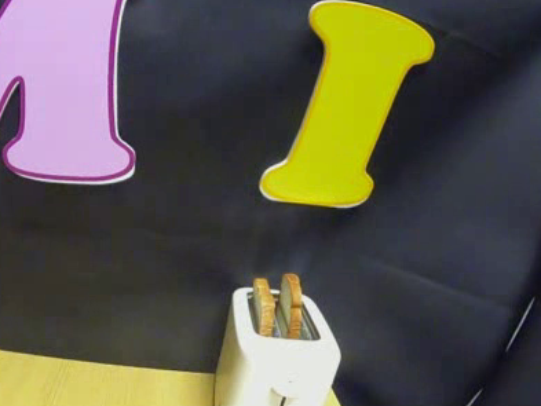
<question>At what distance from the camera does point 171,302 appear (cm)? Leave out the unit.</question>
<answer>57.7</answer>
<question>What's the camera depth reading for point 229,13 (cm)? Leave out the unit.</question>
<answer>45.2</answer>
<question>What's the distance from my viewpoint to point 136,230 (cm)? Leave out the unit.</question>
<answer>52.3</answer>
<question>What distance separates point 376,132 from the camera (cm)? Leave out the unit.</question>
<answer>55.5</answer>
